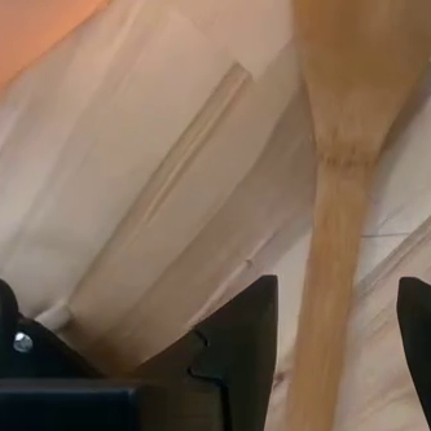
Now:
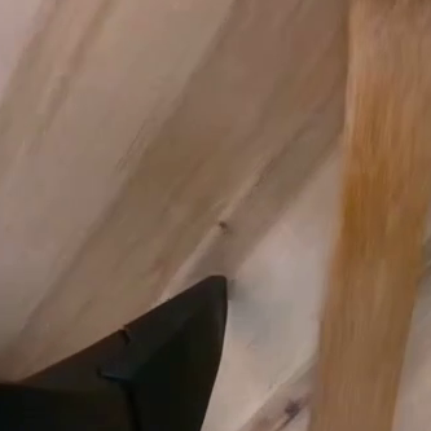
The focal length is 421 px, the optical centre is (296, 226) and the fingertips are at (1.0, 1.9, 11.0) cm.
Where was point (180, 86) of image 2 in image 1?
[230, 190]
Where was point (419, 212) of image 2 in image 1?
[352, 267]
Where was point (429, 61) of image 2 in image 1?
[353, 192]
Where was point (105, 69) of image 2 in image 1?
[194, 180]
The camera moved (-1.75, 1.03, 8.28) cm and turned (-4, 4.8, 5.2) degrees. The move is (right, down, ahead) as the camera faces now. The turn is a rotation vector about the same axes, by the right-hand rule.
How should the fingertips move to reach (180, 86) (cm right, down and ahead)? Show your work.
Match in image 1: (230, 190)
Lens distortion: small
Corrected for the turn = (230, 190) rotated by (4, -4.8, -5.2) degrees = (188, 167)
Shift in y = 167 - 86 = 81 px
Pixels from centre = 167 - 226 = -59 px
Depth = (focal length * move down - pixels from centre * move ahead) / shift = (421 * 1.03 - (-59) * 8.28) / 81 = (433.63 - (-488.52)) / 81 = 922.15 / 81 = 11.4 cm
Right of the camera = (x - centre x) * depth / focal length = (180 - 296) * 11.4 / 421 = -3.1 cm
Down from the camera = (y - centre y) * depth / focal length = (86 - 226) * 11.4 / 421 = -3.8 cm
From the fingertips = (right, down, depth) - fingertips = (-3.1, -3.8, 11.4) - (1.0, 1.9, 11.0) = (-4.1, -5.7, 0.4) cm
Would the fingertips close on that exact spot? no
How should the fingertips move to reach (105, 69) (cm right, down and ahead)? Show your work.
Match in image 1: (194, 180)
Lens distortion: small
Corrected for the turn = (194, 180) rotated by (4, -4.8, -5.2) degrees = (149, 160)
Shift in y = 160 - 69 = 91 px
Pixels from centre = 160 - 226 = -66 px
Depth = (focal length * move down - pixels from centre * move ahead) / shift = (421 * 1.03 - (-66) * 8.28) / 91 = (433.63 - (-546.48)) / 91 = 980.11 / 91 = 10.8 cm
Right of the camera = (x - centre x) * depth / focal length = (105 - 296) * 10.8 / 421 = -4.9 cm
Down from the camera = (y - centre y) * depth / focal length = (69 - 226) * 10.8 / 421 = -4.0 cm
From the fingertips = (right, down, depth) - fingertips = (-4.9, -4.0, 10.8) - (1.0, 1.9, 11.0) = (-5.9, -5.9, -0.2) cm
Would the fingertips close on that exact spot? no
